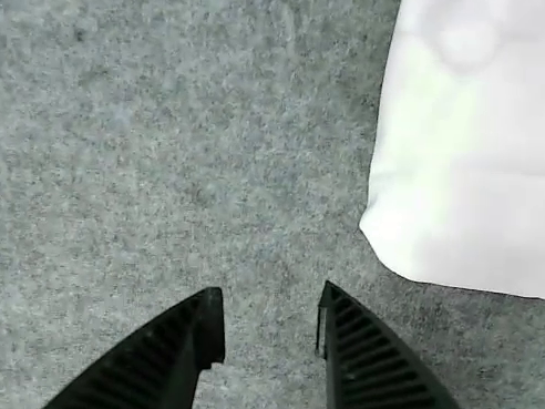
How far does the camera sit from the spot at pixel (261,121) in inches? 7.5 in.
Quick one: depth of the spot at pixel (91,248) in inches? 8.1 in.
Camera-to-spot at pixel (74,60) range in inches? 7.1 in.
